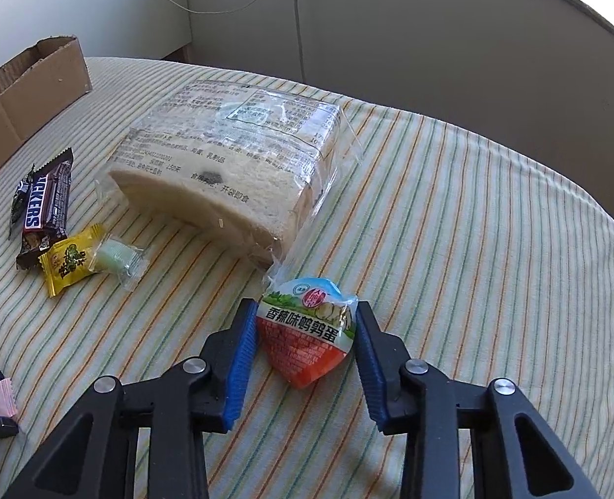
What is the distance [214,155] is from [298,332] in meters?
0.080

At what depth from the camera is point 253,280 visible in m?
0.135

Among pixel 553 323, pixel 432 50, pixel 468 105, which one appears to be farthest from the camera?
pixel 468 105

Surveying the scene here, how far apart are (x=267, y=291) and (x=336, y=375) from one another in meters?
0.044

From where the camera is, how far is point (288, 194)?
114 millimetres

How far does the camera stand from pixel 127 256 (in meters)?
0.123

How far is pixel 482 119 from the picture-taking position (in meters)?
0.466

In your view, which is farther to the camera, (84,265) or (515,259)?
(515,259)

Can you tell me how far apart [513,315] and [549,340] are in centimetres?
3.0

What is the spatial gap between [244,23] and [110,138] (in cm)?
49.5

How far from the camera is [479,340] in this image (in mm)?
121

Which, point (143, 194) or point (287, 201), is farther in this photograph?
point (143, 194)

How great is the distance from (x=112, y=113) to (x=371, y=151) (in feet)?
0.700

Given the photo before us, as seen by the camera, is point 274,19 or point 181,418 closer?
point 181,418

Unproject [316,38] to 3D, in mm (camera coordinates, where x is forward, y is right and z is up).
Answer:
(471, 20, 398)

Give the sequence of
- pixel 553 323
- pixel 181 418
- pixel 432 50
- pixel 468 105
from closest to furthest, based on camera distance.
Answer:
pixel 181 418, pixel 553 323, pixel 432 50, pixel 468 105

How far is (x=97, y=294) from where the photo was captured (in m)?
0.123

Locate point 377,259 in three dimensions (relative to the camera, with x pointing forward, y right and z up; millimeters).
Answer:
(143, 34, -5)

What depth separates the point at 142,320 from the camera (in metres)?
0.120

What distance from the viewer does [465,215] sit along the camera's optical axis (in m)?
0.159

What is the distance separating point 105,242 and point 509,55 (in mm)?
593

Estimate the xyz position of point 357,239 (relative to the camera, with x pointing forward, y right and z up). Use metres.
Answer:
(0.149, 0.025, 0.005)

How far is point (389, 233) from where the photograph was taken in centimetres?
15.1
